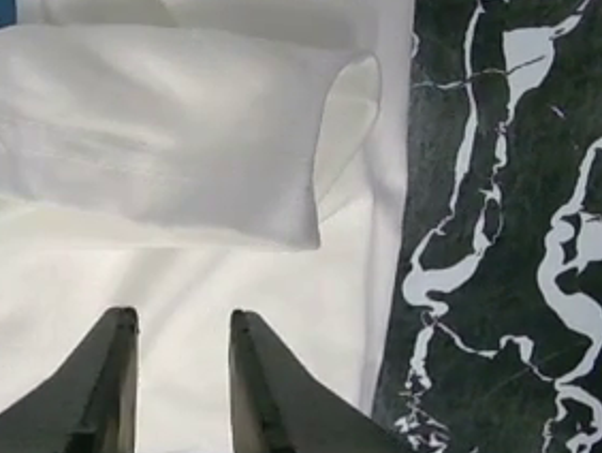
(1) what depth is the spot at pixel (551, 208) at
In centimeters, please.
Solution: 25.4cm
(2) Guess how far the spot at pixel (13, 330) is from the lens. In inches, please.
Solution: 10.3in
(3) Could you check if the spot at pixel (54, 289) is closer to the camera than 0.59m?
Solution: yes
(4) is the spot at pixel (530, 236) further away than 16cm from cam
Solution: yes
